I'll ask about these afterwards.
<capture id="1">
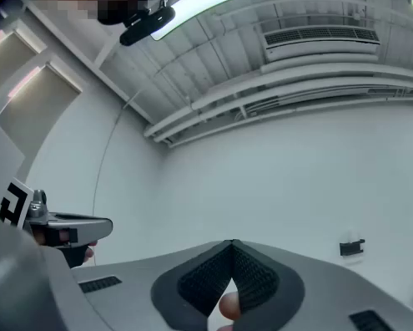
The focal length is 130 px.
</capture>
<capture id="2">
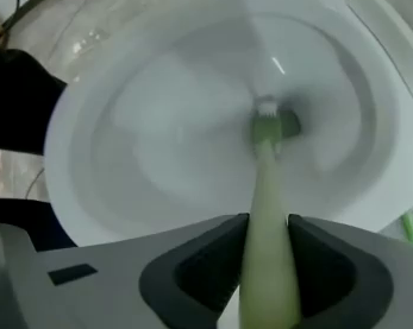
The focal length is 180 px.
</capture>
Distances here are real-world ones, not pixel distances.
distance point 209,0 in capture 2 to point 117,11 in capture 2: 0.89 m
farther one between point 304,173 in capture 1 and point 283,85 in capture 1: point 283,85 in capture 1
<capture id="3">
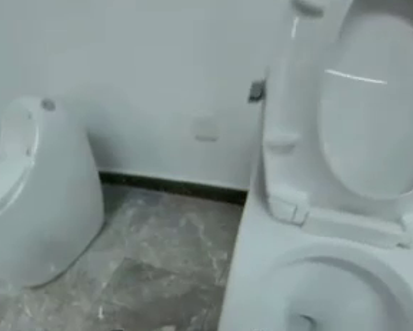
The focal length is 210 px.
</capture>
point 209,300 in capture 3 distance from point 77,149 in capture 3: 0.71 m
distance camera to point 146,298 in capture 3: 0.62 m
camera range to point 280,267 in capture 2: 0.08 m
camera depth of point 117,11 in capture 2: 0.71 m
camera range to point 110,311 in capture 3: 0.58 m
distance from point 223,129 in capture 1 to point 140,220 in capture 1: 1.64 m
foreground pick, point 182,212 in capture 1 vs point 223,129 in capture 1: point 182,212 in capture 1
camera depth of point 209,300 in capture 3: 0.61 m
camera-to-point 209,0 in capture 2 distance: 0.17 m
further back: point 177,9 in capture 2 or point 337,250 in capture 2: point 177,9 in capture 2
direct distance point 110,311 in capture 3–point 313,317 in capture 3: 0.64 m
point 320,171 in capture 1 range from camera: 0.79 m
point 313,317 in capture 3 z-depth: 0.40 m
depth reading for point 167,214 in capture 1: 1.51 m
